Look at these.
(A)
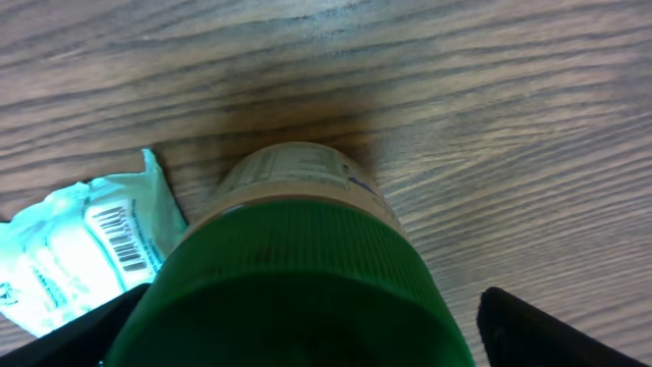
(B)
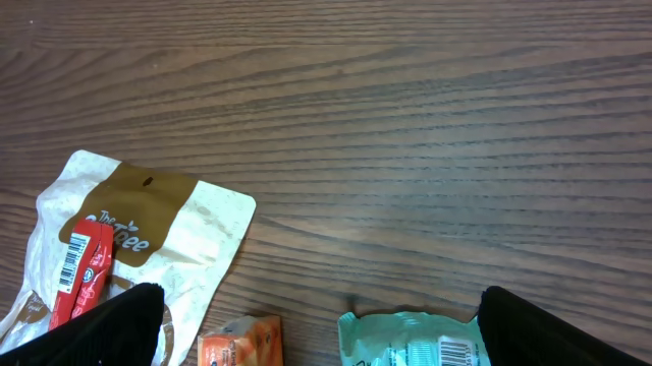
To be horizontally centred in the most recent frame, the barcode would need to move right.
